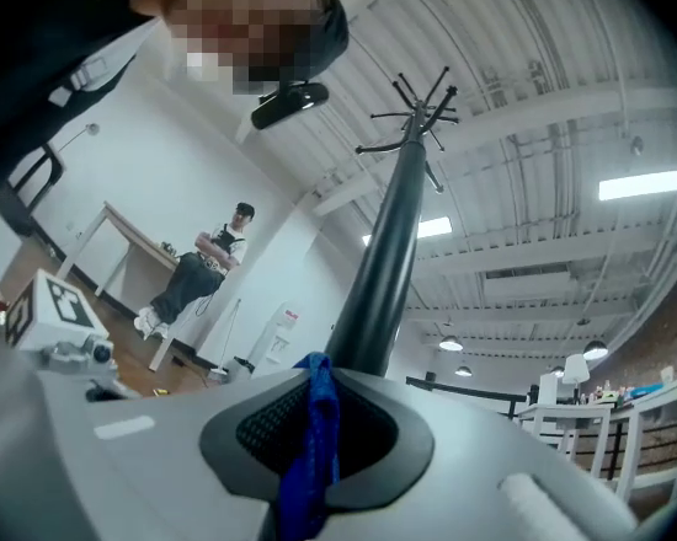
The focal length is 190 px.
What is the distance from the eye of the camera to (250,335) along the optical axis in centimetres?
205.7

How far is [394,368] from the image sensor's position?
174.61 inches

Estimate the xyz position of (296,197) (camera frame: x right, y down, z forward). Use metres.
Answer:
(-0.675, -1.196, 2.868)

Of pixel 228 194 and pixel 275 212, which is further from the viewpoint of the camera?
pixel 275 212

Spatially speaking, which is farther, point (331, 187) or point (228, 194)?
point (331, 187)

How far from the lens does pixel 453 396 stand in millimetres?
4500

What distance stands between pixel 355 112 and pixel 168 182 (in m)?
2.361

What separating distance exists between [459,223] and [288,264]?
99.40 inches

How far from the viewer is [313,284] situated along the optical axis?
303.3cm

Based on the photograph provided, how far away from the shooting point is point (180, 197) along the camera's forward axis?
68.20 inches

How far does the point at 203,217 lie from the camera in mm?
1932

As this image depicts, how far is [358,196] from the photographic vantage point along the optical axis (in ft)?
7.652

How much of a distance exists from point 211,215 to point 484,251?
3.940m

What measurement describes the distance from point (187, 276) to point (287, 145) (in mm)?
2361

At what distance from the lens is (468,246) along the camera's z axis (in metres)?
2.667

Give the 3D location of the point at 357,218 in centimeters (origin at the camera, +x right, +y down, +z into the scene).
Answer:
(33.1, -89.5, 313.6)

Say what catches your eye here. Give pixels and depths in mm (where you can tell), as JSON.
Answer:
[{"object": "seated person", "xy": [203, 276], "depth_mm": 1087}, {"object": "pole", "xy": [388, 276]}]
